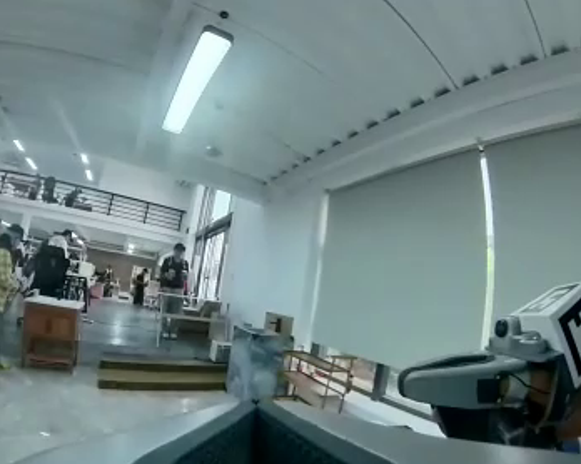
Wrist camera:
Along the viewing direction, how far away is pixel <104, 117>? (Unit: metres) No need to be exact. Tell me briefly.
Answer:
Roughly 2.4 m.
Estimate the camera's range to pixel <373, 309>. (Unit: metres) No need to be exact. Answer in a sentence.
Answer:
The depth is 2.3 m.
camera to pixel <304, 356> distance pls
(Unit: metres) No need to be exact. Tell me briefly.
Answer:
Roughly 2.3 m from the viewpoint.
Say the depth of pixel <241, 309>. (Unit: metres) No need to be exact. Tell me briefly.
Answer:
4.0 m from the camera.
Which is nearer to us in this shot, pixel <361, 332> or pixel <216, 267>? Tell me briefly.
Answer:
Pixel <361, 332>, it seems.
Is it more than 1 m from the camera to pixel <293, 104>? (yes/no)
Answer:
yes
